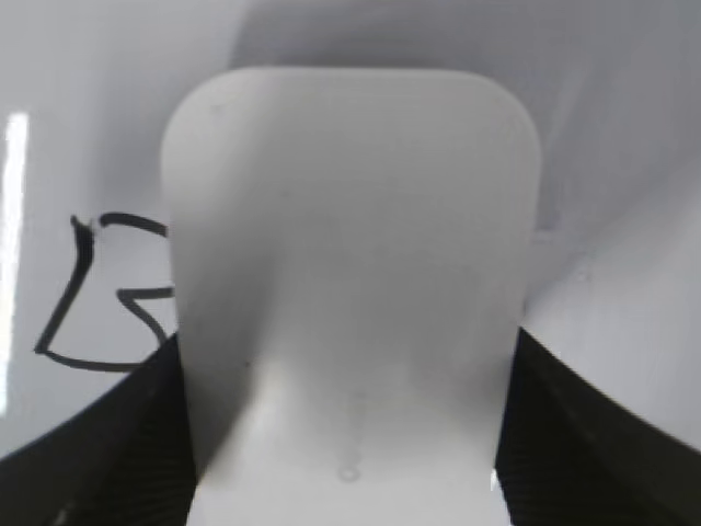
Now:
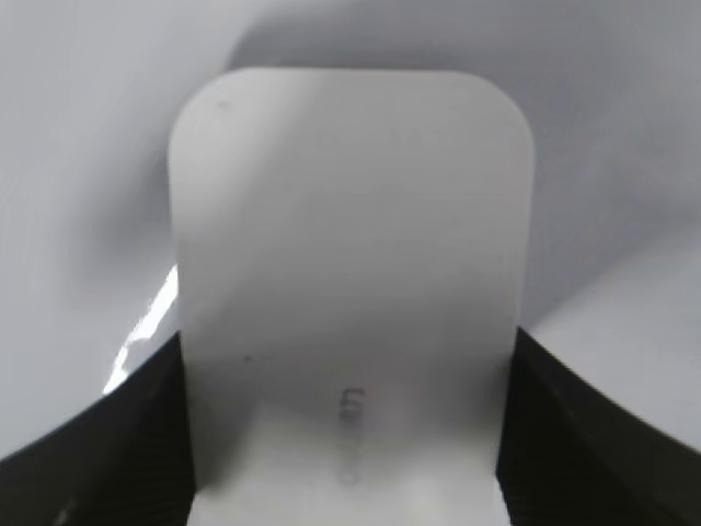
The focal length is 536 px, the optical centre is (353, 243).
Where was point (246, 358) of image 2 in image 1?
moved
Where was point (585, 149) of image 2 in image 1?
[315, 37]
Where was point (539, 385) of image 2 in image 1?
on the gripper
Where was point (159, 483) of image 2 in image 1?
on the gripper
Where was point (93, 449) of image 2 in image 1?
on the gripper
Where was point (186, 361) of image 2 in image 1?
on the gripper
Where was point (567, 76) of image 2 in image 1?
out of view
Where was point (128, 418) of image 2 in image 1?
on the gripper
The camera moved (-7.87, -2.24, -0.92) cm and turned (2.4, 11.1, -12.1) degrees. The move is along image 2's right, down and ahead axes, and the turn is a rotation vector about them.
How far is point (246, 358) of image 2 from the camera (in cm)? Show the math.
In image 1: it moved, so can't triangulate
Depth by eye ≈ 10.2 cm
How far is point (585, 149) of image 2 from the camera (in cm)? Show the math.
In image 1: (315, 37)
Lens distortion: small
With the camera's turn undone = (315, 37) rotated by (-2.4, -11.1, 12.1) degrees = (253, 43)
Disparity in x = 253 − 585 = -332 px
Pixels from centre = 253 − 353 = -100 px
Depth = (focal length × move right − pixels from centre × move ahead) / disparity = (536 × (-7.87) − (-100) × (-0.92)) / (-332) = (-4218.32 − 92) / (-332) = -4310.32 / (-332) = 13.0 cm
